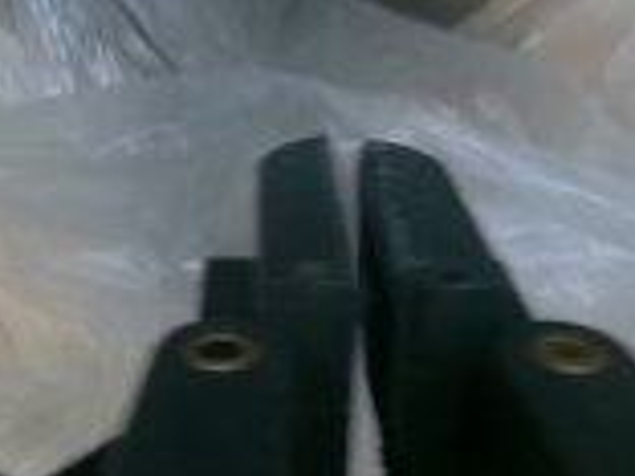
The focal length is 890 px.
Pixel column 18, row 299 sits 11.7 centimeters from the camera.
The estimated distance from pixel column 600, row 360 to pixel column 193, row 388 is 3.2 centimeters.
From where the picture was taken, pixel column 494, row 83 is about 13.0 centimeters away.
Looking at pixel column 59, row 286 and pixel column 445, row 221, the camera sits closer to pixel column 445, row 221.
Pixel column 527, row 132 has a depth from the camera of 13.2 centimeters.
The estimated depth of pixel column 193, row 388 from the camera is 6.8 centimeters.
